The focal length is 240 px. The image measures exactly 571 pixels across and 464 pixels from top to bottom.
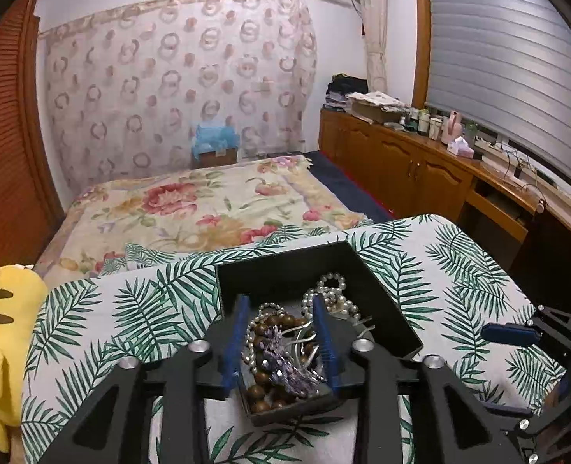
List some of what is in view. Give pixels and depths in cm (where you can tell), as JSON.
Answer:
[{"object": "brown wooden bead bracelet", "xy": [269, 326]}, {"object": "purple tassel", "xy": [290, 365], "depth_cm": 15.0}, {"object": "black open box", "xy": [379, 287], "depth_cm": 18.6}, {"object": "floral blanket", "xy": [204, 210], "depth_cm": 91.3}]

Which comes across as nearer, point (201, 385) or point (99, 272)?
point (201, 385)

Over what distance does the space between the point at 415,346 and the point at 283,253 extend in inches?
5.34

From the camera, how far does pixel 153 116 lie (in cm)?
149.8

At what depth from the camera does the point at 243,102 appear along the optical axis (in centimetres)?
174.6

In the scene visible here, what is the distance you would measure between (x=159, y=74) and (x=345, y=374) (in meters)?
2.025

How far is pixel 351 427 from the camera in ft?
0.439

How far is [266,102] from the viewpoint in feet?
5.895

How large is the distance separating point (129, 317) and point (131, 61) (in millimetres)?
1943

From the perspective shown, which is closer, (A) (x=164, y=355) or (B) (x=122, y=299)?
(A) (x=164, y=355)

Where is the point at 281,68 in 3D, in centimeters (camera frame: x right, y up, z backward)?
(-3.0, 135.8, -165.7)

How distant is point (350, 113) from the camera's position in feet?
5.641

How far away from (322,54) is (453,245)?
211.6cm

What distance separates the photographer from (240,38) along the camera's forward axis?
1411 millimetres

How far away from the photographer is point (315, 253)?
223 millimetres

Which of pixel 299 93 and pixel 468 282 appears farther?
pixel 299 93

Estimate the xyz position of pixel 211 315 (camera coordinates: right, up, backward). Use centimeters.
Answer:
(-7.3, -8.2, -21.7)

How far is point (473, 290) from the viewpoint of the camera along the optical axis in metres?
0.245
